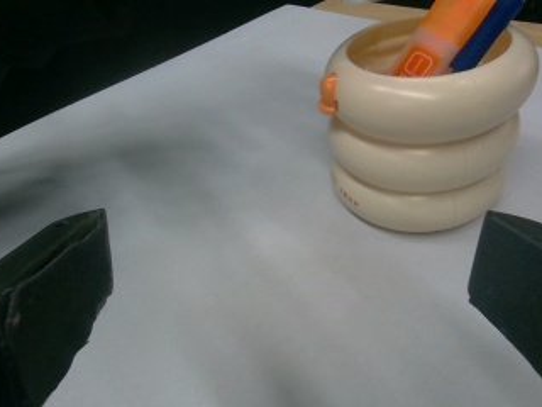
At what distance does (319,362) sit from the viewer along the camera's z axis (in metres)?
0.184

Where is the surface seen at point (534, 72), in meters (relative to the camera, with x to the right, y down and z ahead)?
(0.121, -0.060, 0.175)

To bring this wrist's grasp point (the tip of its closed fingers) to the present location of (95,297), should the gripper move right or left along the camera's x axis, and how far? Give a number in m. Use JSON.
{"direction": "left", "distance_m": 0.041}

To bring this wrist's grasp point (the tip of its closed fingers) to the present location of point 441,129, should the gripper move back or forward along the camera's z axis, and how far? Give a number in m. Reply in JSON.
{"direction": "forward", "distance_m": 0.057}

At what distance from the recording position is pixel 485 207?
0.216 m

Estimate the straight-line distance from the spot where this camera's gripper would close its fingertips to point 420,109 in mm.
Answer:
96

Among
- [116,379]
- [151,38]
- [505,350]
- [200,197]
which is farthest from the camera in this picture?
[151,38]

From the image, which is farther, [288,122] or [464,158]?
[288,122]

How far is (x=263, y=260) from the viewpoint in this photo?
0.236 m

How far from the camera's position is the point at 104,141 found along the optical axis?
38.9 cm

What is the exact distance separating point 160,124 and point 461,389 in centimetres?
34.8

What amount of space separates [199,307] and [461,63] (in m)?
0.197

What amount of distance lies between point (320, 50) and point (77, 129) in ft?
1.008

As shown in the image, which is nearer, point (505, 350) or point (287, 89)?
point (505, 350)

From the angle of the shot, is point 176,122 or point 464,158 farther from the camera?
point 176,122

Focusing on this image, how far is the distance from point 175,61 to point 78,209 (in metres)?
0.297

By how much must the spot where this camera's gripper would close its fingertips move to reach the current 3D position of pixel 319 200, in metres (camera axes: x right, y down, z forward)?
(0.031, -0.008, 0.152)

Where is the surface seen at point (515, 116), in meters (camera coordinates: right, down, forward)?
(0.123, -0.044, 0.191)

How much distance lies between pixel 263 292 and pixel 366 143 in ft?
0.338

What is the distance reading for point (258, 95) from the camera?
1.304 ft

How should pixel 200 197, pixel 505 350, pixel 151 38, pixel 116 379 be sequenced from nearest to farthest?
1. pixel 505 350
2. pixel 116 379
3. pixel 200 197
4. pixel 151 38

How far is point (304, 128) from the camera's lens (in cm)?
33.6

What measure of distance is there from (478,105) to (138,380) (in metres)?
0.214

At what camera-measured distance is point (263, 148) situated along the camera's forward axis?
12.79 inches

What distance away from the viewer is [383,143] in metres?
0.191

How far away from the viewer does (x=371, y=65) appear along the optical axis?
239 mm

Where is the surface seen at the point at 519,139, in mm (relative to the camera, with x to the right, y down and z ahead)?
(178, -46, 273)
